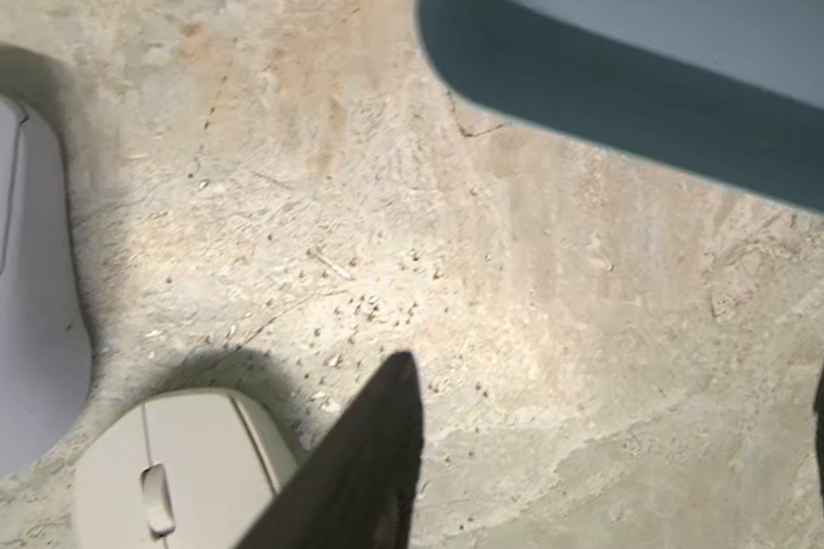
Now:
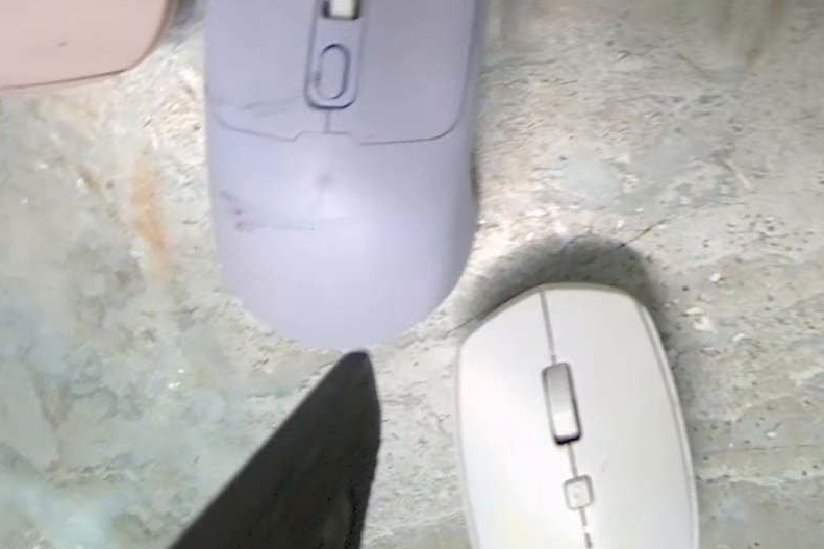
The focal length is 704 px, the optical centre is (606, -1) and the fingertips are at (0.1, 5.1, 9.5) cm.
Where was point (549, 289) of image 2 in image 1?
[151, 400]
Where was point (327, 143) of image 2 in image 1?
out of view
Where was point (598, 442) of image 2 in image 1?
[190, 530]
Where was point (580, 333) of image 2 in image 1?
[175, 435]
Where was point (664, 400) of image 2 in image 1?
[260, 481]
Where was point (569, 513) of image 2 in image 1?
out of view
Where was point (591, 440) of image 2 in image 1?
[184, 529]
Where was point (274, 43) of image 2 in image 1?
out of view
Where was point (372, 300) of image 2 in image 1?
out of view
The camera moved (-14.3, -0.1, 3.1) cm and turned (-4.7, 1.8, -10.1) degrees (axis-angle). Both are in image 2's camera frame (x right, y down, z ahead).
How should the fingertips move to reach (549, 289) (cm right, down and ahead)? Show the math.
Match in image 1: (151, 400)
Lens distortion: small
With the camera's turn undone = (151, 400) rotated by (4.7, -1.8, 10.1) degrees = (79, 250)
Disparity in x = 79 - 549 = -470 px
Pixels from centre = 79 - 606 = -527 px
Depth = (focal length · move right - pixels from centre · move ahead) / disparity = (704 · (-14.3) - (-527) · 3.1) / (-470) = (-10067.2 - (-1633.7)) / (-470) = -8433.5 / (-470) = 17.9 cm
Right of the camera ≈ -1.5 cm
Down from the camera ≈ 6.9 cm
From the fingertips = (right, down, depth) - fingertips = (-1.5, 6.9, 17.9) - (0.1, 5.1, 9.5) = (-1.6, 1.8, 8.4) cm
Between the fingers? no
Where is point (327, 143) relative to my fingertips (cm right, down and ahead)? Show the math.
Match in image 1: out of view, so can't triangulate
Estimated depth ≈ 14.3 cm
Right of the camera ≈ -5.7 cm
Down from the camera ≈ 2.7 cm
From the fingertips = (right, down, depth) - fingertips = (-5.7, 2.7, 14.3) - (0.1, 5.1, 9.5) = (-5.8, -2.4, 4.8) cm
Between the fingers? no
